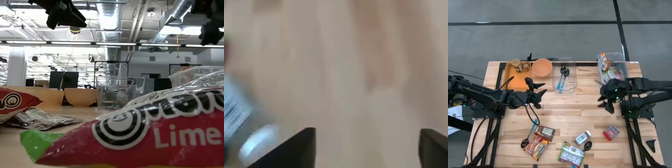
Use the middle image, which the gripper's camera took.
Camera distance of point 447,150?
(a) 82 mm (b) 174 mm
(a) 82 mm
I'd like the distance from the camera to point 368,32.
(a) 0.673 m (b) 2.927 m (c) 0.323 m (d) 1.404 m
(c) 0.323 m
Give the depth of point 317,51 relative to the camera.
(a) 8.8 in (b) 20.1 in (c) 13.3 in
(c) 13.3 in
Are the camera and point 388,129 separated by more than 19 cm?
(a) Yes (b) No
(a) Yes
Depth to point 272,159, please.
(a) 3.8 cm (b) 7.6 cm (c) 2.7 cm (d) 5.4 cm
(b) 7.6 cm
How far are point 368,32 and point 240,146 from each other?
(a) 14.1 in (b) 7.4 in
(b) 7.4 in
